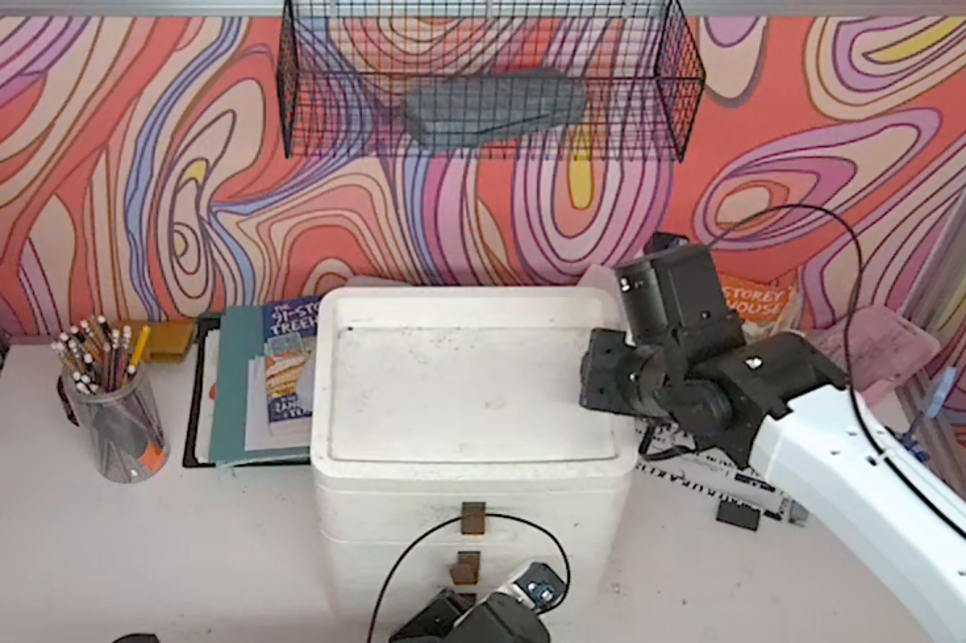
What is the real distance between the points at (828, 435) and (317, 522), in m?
0.444
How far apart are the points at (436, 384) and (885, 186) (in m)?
0.622
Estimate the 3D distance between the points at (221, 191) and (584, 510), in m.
0.572
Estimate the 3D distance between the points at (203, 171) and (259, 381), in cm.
24.7
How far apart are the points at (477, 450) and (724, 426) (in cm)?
25.6
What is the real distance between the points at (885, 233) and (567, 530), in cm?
62.5
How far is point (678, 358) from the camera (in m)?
0.662
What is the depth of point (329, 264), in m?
1.181
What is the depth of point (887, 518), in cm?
52.6
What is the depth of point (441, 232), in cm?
115.6
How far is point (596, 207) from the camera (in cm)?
113.0
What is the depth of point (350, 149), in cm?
107.1
